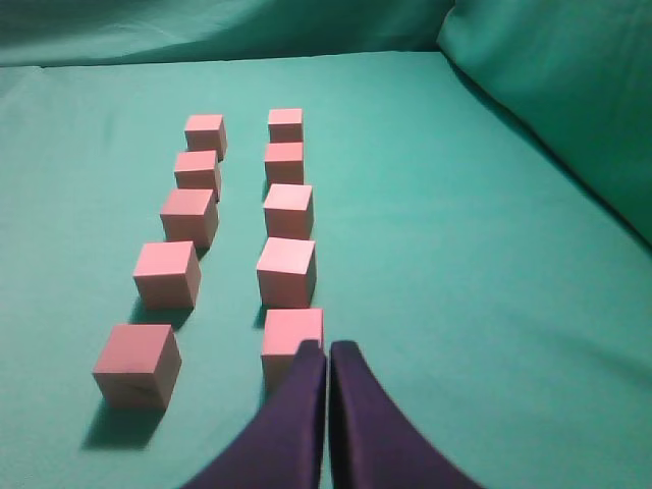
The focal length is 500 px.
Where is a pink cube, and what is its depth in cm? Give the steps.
Location: (139, 364)
Endpoints: (96, 365), (179, 367)
Span in the image = sqrt((179 - 96)**2 + (367 - 365)**2) = 83 px
Actual span ~ 4.1 cm
Depth = focal length * actual span / span in the image = 500 * 4.1 / 83 = 24.7 cm
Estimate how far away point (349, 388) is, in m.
0.092
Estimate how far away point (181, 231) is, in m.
0.340
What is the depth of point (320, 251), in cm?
33.5
